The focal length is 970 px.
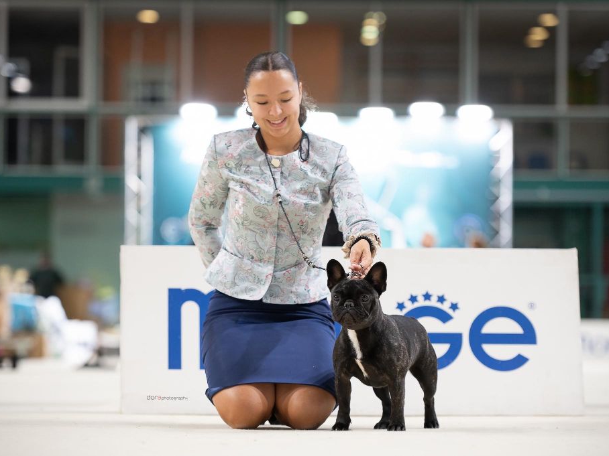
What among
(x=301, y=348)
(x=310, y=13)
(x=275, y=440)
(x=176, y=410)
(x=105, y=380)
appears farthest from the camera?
(x=310, y=13)

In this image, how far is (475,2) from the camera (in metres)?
17.2

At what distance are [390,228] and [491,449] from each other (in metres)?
9.00

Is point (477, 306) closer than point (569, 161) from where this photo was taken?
Yes

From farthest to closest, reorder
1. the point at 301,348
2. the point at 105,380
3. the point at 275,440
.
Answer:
the point at 105,380 > the point at 301,348 > the point at 275,440

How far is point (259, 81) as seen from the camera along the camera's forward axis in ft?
12.7

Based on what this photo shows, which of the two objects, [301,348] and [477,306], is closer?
[301,348]

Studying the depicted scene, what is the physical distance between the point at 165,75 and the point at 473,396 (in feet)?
44.7

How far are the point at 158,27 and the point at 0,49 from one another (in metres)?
2.96

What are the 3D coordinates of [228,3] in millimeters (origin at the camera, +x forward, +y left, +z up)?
(17396, 1371, 4059)

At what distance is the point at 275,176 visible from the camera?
3995 mm

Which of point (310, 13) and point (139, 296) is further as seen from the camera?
point (310, 13)

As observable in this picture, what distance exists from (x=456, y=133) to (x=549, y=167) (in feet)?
20.1

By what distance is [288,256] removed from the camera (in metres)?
4.05

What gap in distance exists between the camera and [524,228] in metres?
18.7

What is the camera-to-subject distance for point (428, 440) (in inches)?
135

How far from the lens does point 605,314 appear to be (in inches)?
685

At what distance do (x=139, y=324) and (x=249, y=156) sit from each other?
64.2 inches

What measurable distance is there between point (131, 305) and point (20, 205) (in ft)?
51.6

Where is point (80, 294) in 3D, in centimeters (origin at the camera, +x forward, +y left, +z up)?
(1740, 403, -120)

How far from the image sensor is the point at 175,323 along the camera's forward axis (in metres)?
5.24

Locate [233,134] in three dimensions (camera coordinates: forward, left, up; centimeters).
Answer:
(411, 30, 40)

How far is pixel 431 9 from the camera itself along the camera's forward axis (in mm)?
17430
